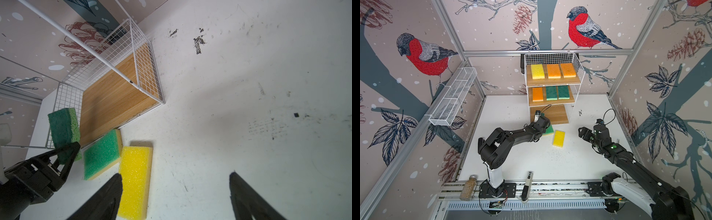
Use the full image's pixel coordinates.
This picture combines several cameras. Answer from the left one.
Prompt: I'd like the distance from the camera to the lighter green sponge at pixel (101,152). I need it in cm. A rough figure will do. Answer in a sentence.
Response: From where the picture was taken, the lighter green sponge at pixel (101,152) is about 29 cm away.

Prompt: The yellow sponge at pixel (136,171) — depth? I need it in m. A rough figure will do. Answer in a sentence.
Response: The estimated depth of the yellow sponge at pixel (136,171) from the camera is 0.24 m.

